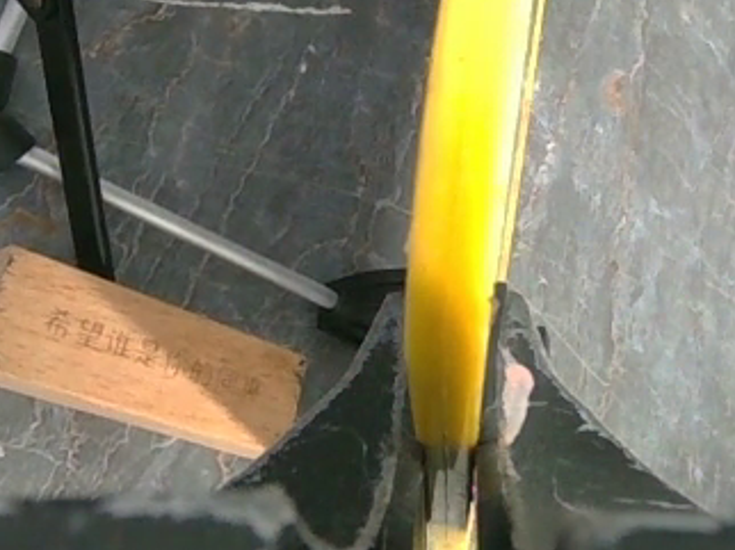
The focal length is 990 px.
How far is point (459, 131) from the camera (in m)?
0.080
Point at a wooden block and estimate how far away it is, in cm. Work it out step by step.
Position in the image: (67, 338)
Edges: (113, 418), (148, 297)
Span in pixels = √((148 − 113)² + (418 − 297)²) = 126 px
True span ≈ 2.6 cm
Depth = focal length × true span ÷ span in pixels = 990 × 2.6 ÷ 126 = 20.4 cm
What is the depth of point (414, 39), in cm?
31.0
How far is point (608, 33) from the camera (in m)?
0.393
